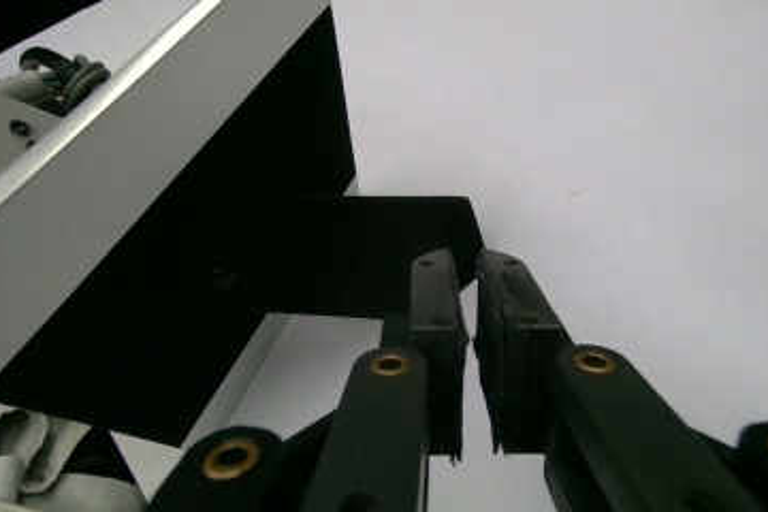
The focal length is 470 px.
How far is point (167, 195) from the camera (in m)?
0.133
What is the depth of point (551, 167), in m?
0.272
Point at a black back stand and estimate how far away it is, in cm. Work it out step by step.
Pixel: (327, 257)
Edges: (328, 197), (328, 314)
Span in the image = 314 - 197 = 117 px
Real span ~ 4.4 cm
Depth = focal length * real span / span in the image = 470 * 4.4 / 117 = 17.7 cm
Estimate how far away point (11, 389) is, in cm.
11.2
